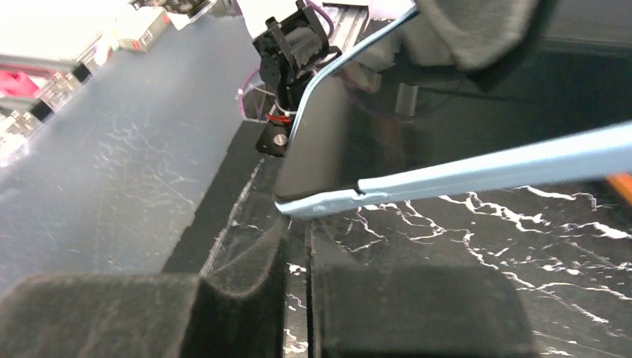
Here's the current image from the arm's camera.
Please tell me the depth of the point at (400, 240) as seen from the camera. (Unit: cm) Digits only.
36.5

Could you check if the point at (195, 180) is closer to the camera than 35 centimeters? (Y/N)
N

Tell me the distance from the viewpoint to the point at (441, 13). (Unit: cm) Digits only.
8.8

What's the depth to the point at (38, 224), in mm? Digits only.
444

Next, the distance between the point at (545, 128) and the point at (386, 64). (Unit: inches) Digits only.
2.5

